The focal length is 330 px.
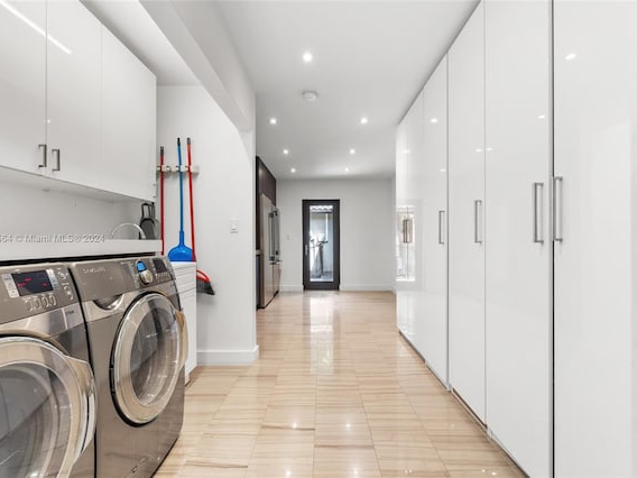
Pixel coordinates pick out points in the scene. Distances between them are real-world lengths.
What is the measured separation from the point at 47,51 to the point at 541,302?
2595mm

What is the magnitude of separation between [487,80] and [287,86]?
181 centimetres

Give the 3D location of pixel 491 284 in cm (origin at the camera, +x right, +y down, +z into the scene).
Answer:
(91, 24, 171)

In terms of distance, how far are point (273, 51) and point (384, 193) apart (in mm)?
5599

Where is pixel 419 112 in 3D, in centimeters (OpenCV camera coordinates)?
(92, -115, 297)

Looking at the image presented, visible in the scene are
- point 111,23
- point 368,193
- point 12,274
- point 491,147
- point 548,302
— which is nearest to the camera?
point 12,274

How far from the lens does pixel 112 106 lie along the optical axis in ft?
7.12

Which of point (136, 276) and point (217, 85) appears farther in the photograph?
point (217, 85)

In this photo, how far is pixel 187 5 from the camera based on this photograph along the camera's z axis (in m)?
1.58

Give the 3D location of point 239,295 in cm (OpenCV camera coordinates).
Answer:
(-73, 52, 300)

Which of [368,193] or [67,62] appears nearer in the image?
[67,62]

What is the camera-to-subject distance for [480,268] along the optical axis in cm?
183

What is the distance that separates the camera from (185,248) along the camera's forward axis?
2826 mm

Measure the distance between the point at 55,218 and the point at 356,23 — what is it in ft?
7.55

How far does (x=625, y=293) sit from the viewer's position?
0.95 metres

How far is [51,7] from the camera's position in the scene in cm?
166

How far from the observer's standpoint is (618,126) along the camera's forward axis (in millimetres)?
974

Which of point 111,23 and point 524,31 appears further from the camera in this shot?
point 111,23

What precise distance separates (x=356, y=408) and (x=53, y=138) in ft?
7.79

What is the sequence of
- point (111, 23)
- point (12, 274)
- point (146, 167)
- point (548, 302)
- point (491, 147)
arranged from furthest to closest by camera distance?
point (146, 167) > point (111, 23) > point (491, 147) > point (548, 302) > point (12, 274)

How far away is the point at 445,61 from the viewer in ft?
7.75

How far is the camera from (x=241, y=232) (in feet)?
9.81

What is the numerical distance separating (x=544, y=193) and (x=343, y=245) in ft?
21.1
